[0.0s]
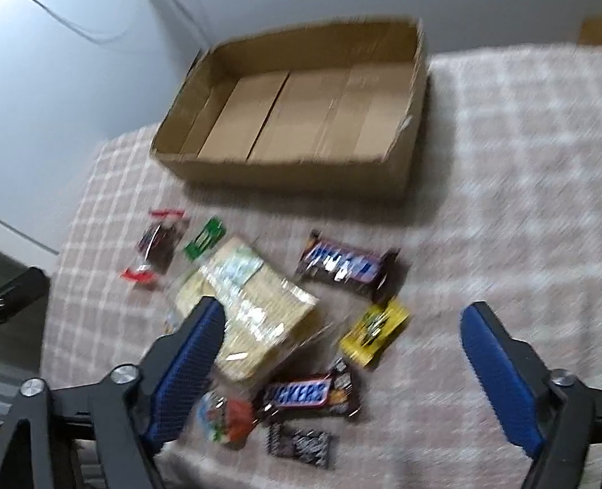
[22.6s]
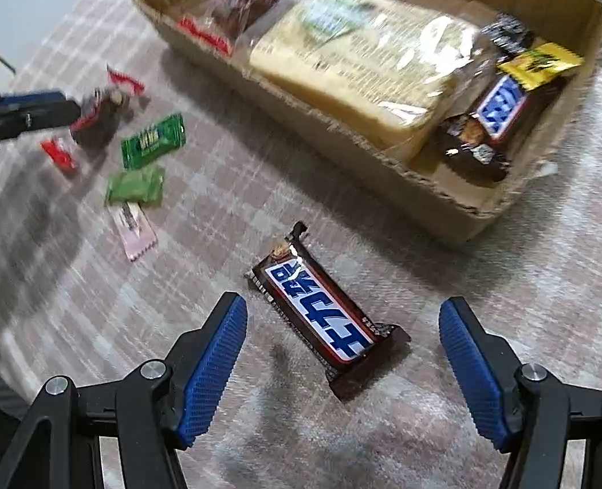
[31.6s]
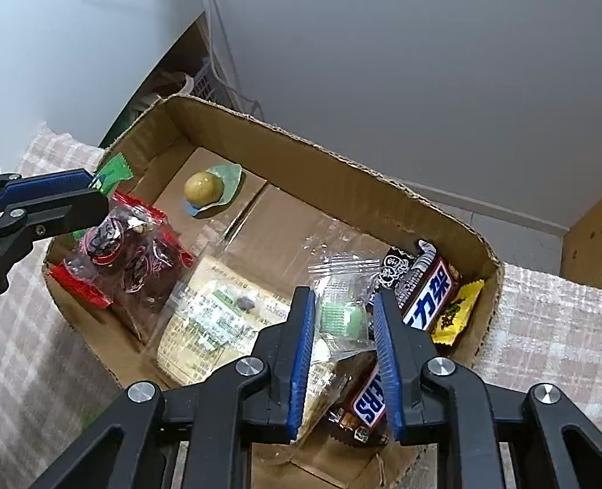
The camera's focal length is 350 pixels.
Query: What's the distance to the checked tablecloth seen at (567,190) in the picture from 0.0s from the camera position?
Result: The camera is separated from the checked tablecloth seen at (567,190) in the picture from 0.0s by 208 millimetres.
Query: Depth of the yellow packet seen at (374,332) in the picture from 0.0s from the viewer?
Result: The scene depth at the yellow packet seen at (374,332) in the picture from 0.0s is 226 millimetres.
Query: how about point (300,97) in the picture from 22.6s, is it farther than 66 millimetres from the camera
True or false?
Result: True
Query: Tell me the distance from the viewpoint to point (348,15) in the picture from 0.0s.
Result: Point (348,15) in the picture from 0.0s appears at a camera distance of 657 millimetres.
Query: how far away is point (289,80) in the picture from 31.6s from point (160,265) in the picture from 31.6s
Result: Point (289,80) in the picture from 31.6s lies at a distance from point (160,265) in the picture from 31.6s of about 634 millimetres.
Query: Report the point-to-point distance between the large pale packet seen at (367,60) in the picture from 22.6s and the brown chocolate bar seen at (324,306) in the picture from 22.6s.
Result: The vector from the large pale packet seen at (367,60) in the picture from 22.6s to the brown chocolate bar seen at (324,306) in the picture from 22.6s has a length of 108 millimetres.
